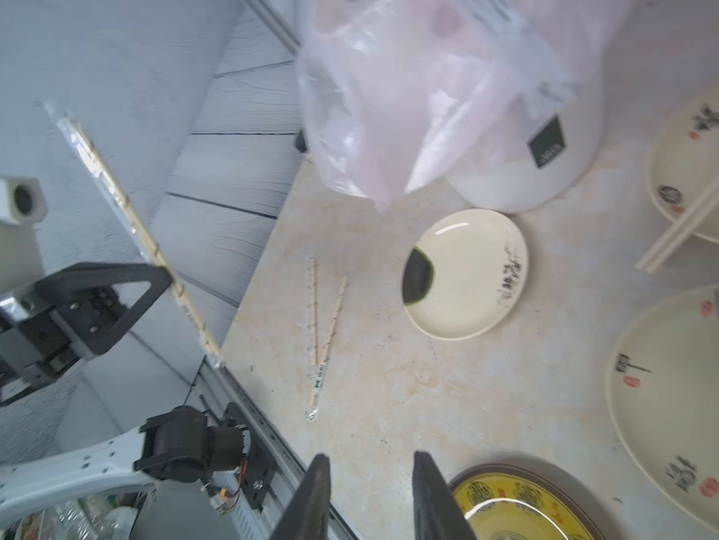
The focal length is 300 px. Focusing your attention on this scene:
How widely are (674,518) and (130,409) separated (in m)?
0.850

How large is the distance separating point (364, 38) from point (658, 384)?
0.992 ft

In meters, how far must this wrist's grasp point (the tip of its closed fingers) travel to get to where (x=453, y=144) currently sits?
0.169

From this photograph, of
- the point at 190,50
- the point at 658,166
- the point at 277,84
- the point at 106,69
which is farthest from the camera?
the point at 277,84

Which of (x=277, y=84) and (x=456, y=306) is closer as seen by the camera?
(x=456, y=306)

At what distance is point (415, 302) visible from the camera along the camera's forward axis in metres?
0.368

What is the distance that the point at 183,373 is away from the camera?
70.8 centimetres

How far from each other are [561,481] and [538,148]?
0.843 feet

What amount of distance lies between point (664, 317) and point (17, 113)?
84.2cm

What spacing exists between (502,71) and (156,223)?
671 millimetres

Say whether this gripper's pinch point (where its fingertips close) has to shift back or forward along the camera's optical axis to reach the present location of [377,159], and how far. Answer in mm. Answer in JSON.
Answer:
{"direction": "forward", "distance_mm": 124}

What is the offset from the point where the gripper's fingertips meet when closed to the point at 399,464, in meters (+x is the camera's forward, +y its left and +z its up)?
(0.228, -0.040, -0.143)

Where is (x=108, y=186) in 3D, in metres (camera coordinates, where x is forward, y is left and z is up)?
(0.221, 0.173, 0.053)

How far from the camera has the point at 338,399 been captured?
0.412 m

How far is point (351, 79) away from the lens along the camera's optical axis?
220 millimetres

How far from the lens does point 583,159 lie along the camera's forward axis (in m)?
0.288

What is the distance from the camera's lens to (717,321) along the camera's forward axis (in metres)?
0.197

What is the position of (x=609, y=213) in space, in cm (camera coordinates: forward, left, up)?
(27.1, -23.1, 4.8)

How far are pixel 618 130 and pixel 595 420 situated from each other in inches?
10.09

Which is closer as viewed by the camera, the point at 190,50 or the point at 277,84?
the point at 190,50

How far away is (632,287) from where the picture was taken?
240 millimetres

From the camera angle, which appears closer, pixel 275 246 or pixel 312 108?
pixel 312 108

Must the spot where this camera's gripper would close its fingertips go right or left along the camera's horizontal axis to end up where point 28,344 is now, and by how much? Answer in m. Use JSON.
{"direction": "left", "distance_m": 0.235}

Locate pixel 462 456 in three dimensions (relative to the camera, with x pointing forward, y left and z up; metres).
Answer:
(0.280, -0.100, -0.169)

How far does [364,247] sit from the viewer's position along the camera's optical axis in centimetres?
48.7

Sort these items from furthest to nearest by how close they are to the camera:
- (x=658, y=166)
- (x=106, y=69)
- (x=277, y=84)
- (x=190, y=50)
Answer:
(x=277, y=84)
(x=190, y=50)
(x=106, y=69)
(x=658, y=166)

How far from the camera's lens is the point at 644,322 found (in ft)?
0.719
